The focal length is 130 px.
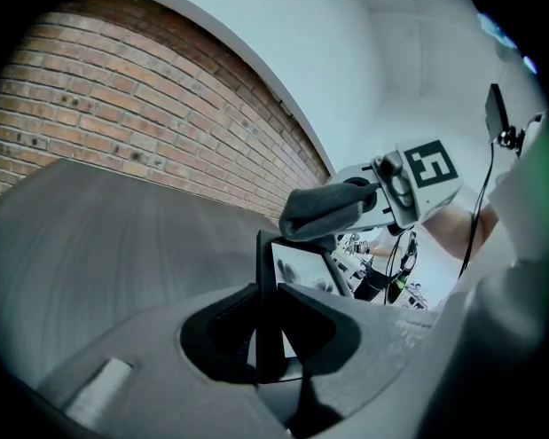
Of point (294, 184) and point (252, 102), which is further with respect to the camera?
point (294, 184)

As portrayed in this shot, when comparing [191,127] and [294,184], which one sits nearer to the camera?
[191,127]

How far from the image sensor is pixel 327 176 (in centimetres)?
147.2

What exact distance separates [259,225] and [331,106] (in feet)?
3.08

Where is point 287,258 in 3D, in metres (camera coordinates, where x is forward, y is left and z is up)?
(0.149, -0.015, -0.044)

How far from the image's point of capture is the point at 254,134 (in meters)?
0.67

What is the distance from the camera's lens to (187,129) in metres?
0.45

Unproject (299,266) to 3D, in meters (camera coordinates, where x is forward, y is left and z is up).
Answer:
(0.147, -0.028, -0.054)

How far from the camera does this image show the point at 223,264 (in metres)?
0.34

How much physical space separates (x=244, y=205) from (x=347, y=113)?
3.696ft

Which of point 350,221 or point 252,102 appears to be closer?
point 350,221

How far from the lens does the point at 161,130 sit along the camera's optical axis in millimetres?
384

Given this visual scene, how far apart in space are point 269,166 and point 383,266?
1.49 m

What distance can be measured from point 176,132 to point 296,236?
64.2cm

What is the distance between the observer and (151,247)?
23.0 centimetres

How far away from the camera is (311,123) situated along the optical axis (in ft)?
2.31

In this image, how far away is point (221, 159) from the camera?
2.076ft
